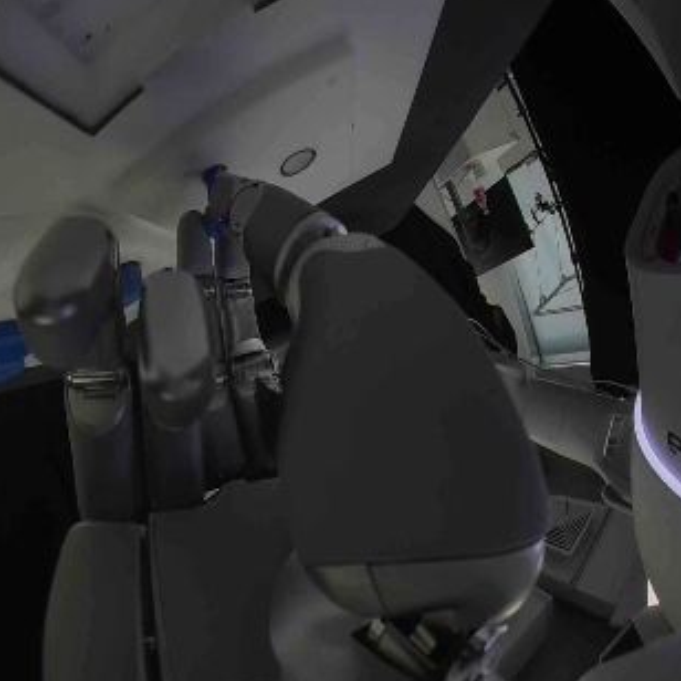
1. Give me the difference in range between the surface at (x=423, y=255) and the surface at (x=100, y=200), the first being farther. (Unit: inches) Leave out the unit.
52.2
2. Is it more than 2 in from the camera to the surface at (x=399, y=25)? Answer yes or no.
yes
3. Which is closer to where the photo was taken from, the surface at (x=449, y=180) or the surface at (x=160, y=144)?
surface at (x=160, y=144)
